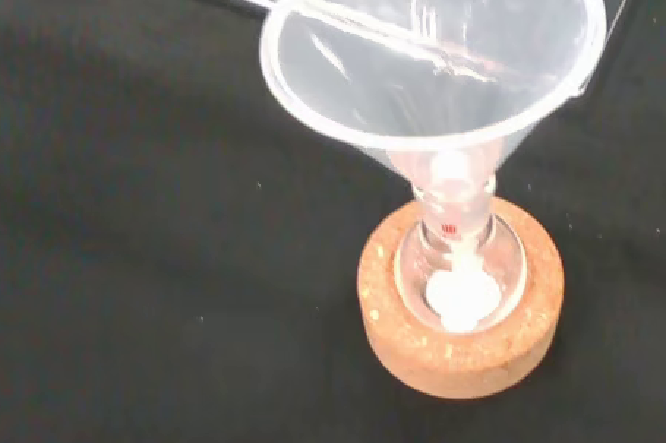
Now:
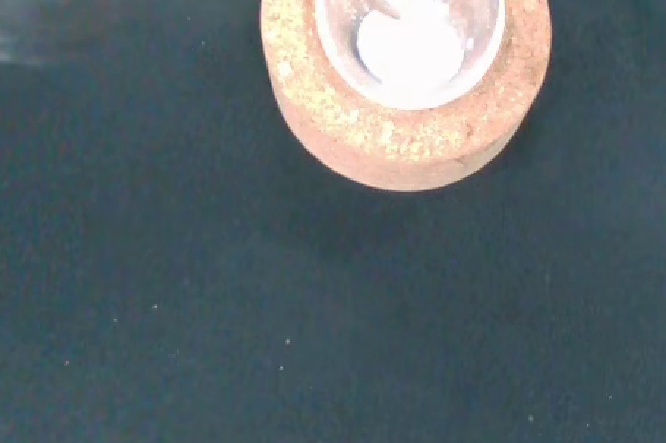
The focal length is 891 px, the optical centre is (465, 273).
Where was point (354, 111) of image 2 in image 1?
[425, 338]
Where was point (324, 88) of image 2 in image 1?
[403, 325]
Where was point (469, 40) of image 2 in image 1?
[504, 284]
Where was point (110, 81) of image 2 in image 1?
[253, 339]
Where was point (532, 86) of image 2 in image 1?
[552, 310]
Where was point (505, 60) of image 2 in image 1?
[531, 294]
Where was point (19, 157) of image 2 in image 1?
[189, 398]
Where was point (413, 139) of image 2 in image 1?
[468, 354]
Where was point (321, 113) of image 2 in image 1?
[401, 341]
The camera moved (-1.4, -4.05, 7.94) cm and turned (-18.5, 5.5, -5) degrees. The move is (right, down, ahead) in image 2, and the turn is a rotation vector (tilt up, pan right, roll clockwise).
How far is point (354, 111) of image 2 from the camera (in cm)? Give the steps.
In image 1: (425, 338)
Lens distortion: small
With the camera's turn undone = (425, 338) rotated by (18.5, -5.5, 5) degrees = (343, 37)
Disparity in y = 37 - 111 = -74 px
Pixels from centre = 37 - 273 = -236 px
Depth = (focal length * move down - pixels from centre * move ahead) / disparity = (891 * (-4.05) - (-236) * 7.94) / (-74) = (-3608.55 - (-1873.84)) / (-74) = -1734.71 / (-74) = 23.4 cm
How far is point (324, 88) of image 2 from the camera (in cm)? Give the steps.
In image 1: (403, 325)
Lens distortion: small
With the camera's turn undone = (403, 325) rotated by (18.5, -5.5, 5) degrees = (320, 21)
Disparity in y = 21 - 88 = -67 px
Pixels from centre = 21 - 273 = -252 px
Depth = (focal length * move down - pixels from centre * move ahead) / disparity = (891 * (-4.05) - (-252) * 7.94) / (-67) = (-3608.55 - (-2000.88)) / (-67) = -1607.67 / (-67) = 24.0 cm
